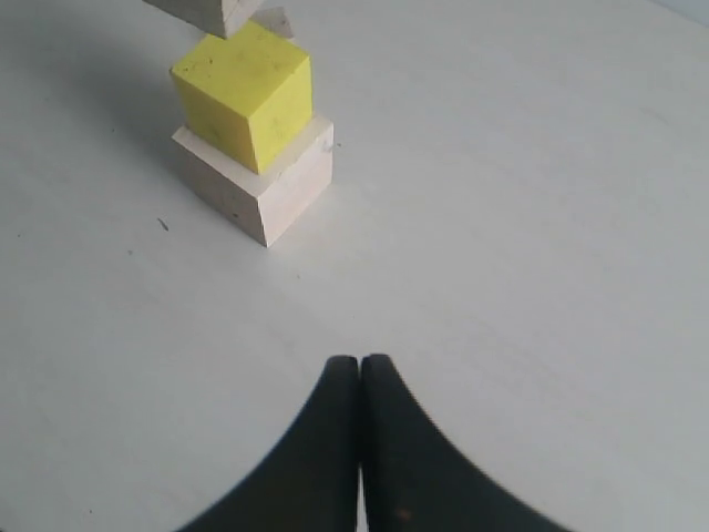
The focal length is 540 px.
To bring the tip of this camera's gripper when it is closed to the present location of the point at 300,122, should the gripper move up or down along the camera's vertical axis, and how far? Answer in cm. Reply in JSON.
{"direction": "up", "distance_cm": 11.7}

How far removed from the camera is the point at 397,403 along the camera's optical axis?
0.306ft

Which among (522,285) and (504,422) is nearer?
(504,422)

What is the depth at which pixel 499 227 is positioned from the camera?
44.7 cm

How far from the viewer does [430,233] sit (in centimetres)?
44.2

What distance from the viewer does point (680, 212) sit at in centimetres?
46.3

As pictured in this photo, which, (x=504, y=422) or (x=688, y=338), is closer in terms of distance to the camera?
(x=504, y=422)

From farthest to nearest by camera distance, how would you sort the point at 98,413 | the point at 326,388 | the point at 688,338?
1. the point at 688,338
2. the point at 98,413
3. the point at 326,388

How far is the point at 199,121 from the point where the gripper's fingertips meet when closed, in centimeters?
27.6

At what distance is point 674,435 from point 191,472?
1.086ft

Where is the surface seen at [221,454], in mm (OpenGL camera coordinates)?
(-87, -139, -363)

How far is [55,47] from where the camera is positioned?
0.502 m

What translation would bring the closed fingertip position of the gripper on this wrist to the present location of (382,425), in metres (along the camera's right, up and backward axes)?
(0.003, 0.005, 0.033)

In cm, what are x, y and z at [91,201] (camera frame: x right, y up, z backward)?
(-20.8, 3.5, -43.7)

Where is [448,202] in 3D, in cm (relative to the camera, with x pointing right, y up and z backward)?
(7.9, 3.6, -45.5)

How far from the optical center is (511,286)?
0.425 metres

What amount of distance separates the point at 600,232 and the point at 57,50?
0.503 meters

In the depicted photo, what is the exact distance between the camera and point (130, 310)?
0.401 m

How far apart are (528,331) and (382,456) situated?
0.358 m

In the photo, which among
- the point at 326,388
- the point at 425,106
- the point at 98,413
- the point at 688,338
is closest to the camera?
the point at 326,388

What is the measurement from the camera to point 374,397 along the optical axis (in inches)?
3.76

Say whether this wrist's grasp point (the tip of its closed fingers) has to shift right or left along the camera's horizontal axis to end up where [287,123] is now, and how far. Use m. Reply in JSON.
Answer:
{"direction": "left", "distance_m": 0.044}

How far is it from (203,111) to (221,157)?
3.9 centimetres

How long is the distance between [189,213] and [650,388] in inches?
14.59

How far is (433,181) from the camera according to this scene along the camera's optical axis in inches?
18.23

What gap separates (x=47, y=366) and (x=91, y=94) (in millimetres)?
238

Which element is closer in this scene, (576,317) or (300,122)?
(300,122)
